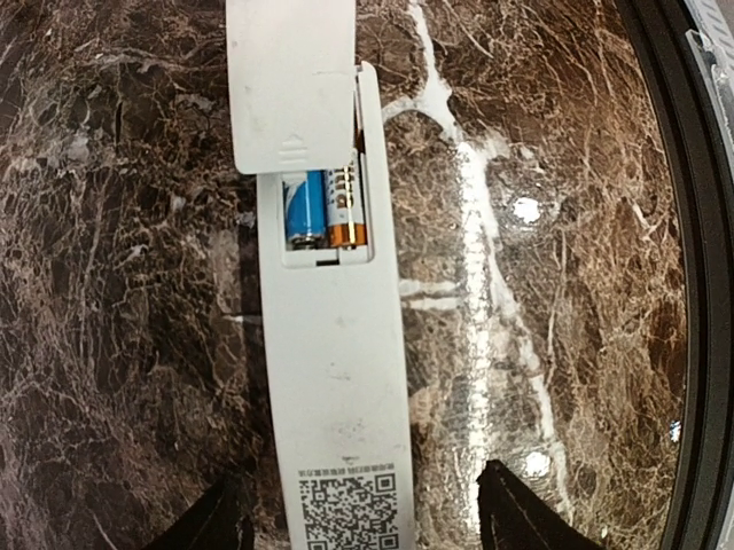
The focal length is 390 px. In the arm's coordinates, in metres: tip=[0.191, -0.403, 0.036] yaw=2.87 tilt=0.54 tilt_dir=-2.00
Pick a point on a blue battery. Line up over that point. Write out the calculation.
Blue battery: at (304, 203)
Going straight down, the gripper lands at: (366, 484)
Error right in the image ≈ -0.015 m
Error up in the image ≈ 0.074 m
Image right, in the arm's axes = (cos(yaw), sin(yaw)) = (cos(2.87), sin(2.87)) = (-0.963, 0.268)
Image up, in the arm's axes = (-sin(yaw), cos(yaw)) = (-0.268, -0.963)
Move = error right × image right + error up × image up = -0.015 × (-0.963, 0.268) + 0.074 × (-0.268, -0.963) = (-0.005, -0.075) m
New position = tip + move = (0.191, -0.403) + (-0.005, -0.075) = (0.186, -0.478) m
Length of the move = √((-0.005)² + (-0.075)²) = 0.075 m
Lined up before moving (within 0.02 m)? 0.075 ≥ 0.02, so no
